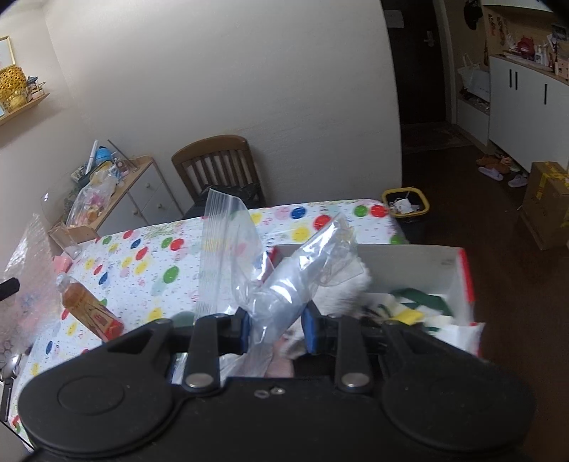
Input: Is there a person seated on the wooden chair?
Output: No, the wooden chair has no one seated on it.
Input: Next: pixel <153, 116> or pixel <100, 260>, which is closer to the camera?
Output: pixel <100, 260>
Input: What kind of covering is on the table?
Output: A white covering with multicoloured dots.
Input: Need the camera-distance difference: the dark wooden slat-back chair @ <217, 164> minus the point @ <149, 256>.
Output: 63.3 cm
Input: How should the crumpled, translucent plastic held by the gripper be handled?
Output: Gently, to avoid tearing it.
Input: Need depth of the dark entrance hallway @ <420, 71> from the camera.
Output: 200.8 cm
